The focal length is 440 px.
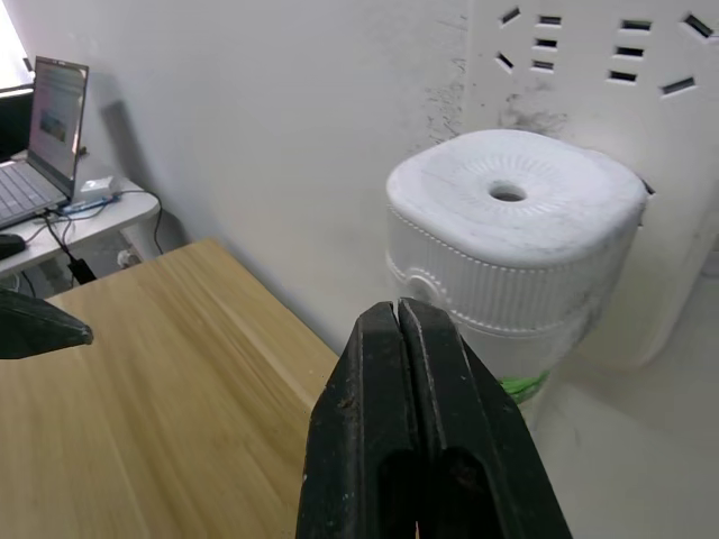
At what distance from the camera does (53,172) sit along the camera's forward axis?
0.877 meters

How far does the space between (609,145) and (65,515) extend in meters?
0.419

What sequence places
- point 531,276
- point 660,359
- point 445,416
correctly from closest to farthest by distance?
point 445,416, point 531,276, point 660,359

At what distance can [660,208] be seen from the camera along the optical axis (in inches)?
4.80

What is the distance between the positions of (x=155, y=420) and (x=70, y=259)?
1.678ft

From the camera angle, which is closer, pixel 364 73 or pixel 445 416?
pixel 445 416

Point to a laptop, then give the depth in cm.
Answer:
[39,139], 89.9 cm

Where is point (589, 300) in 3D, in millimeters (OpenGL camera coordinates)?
(58, -8, -109)

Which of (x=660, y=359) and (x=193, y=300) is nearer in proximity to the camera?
(x=660, y=359)

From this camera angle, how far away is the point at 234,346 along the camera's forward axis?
0.459m

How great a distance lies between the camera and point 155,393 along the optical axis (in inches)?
16.25

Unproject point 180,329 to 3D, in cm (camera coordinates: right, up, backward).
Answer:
(-19.6, -6.8, -48.1)

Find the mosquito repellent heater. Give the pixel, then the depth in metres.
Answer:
(511, 230), 0.100 metres

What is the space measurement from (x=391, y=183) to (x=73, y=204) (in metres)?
0.907

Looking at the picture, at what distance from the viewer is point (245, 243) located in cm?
54.2

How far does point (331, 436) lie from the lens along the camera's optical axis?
0.062 m

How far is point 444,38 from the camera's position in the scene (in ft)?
0.634

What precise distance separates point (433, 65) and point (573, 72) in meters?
0.090

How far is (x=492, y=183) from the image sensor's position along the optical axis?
0.381ft
